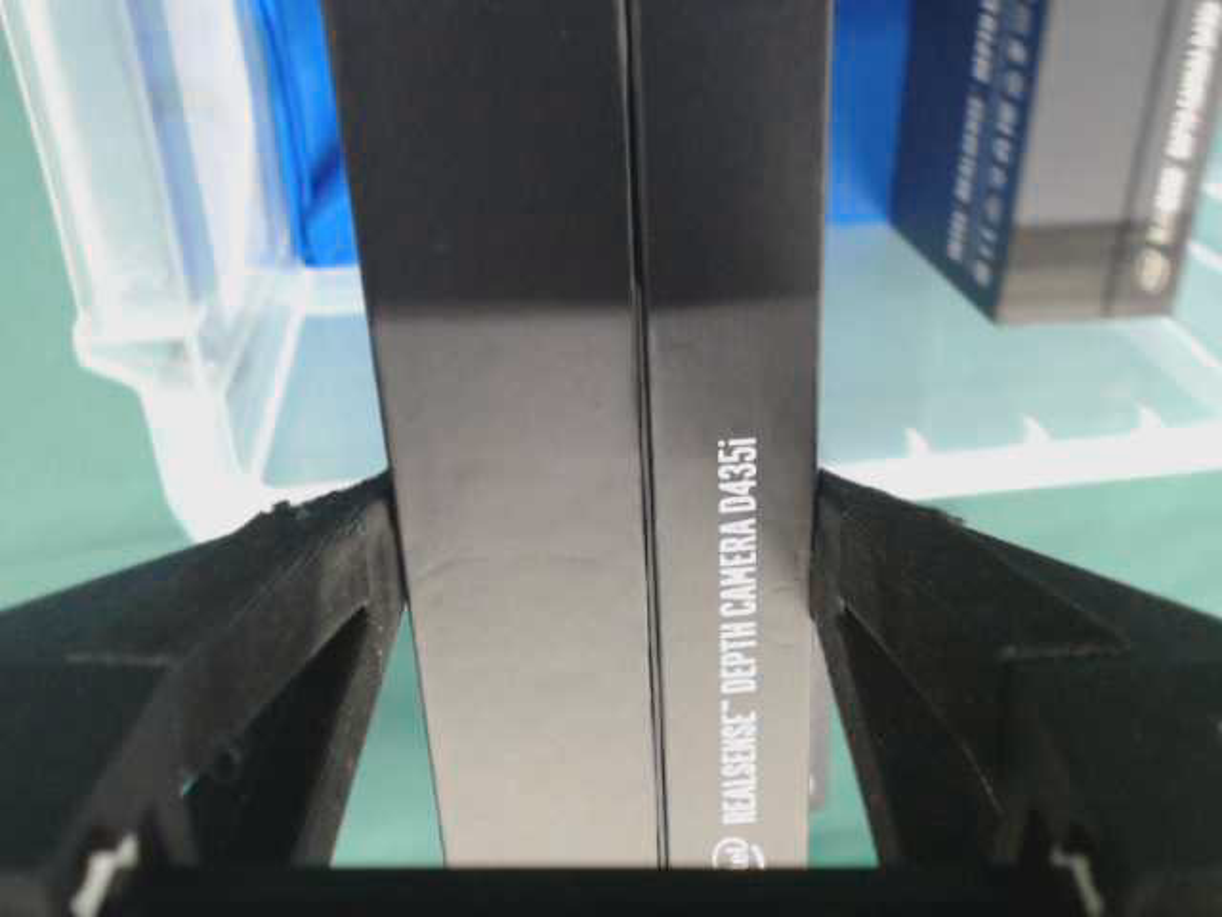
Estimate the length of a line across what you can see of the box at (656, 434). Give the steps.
Real span: about 5.1 cm
Opposite edges: (386, 434), (816, 434)
Span in pixels = 816 - 386 = 430 px
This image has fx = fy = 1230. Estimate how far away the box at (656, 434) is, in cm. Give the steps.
Depth = focal length * real span / span in pixels = 1230 * 5.1 / 430 = 14.6 cm
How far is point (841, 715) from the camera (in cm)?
14.5
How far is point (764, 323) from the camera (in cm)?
14.3
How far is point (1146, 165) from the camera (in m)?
0.319
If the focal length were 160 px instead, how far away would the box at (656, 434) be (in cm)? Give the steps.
Depth = focal length * real span / span in pixels = 160 * 5.1 / 430 = 1.9 cm
